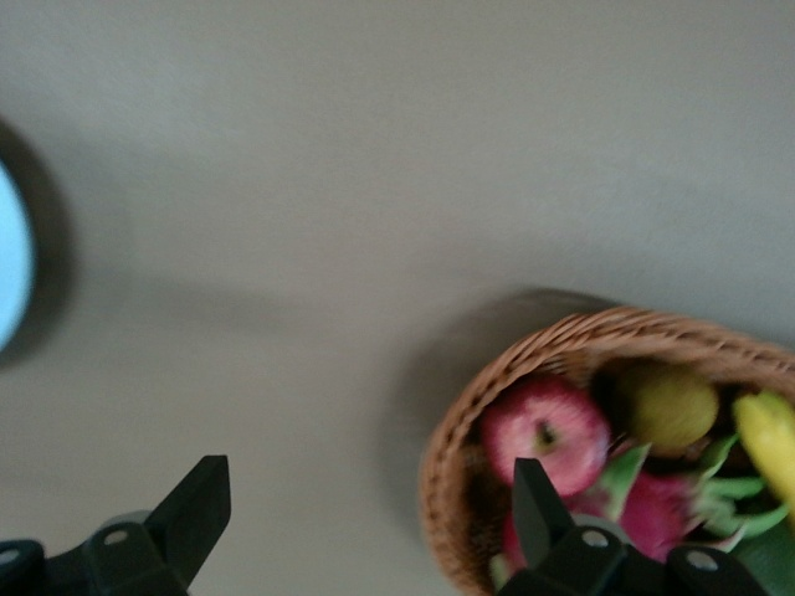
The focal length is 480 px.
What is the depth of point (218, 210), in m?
0.315
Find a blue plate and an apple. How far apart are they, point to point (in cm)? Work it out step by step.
Blue plate: at (18, 247), depth: about 28.9 cm
Apple: at (544, 421), depth: about 27.1 cm
Gap in the image plane: about 32.9 cm
Depth gap = 28.9 - 27.1 = 1.8 cm
Total distance = sqrt(gap in the image plane^2 + depth gap^2) = sqrt(32.9^2 + 1.8^2) = 32.9 cm
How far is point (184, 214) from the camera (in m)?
0.314
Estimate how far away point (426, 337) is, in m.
0.343
